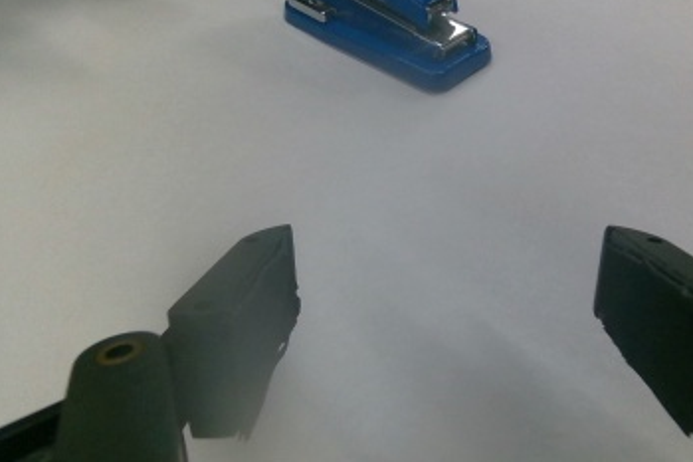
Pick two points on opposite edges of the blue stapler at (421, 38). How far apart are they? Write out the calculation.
Actual size ≈ 9.5 cm
Endpoints: (319, 38), (486, 38)
Size in the image = 486 - 319 = 167 px
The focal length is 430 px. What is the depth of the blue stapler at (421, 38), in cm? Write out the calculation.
Depth = focal length × actual size / size in the image = 430 × 9.5 / 167 = 24.5 cm
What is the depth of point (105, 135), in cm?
20.6
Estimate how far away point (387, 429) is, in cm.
12.2
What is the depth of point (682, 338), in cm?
7.1
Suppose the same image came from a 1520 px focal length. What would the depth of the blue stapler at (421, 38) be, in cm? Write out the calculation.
Depth = focal length × actual size / size in the image = 1520 × 9.5 / 167 = 86.5 cm
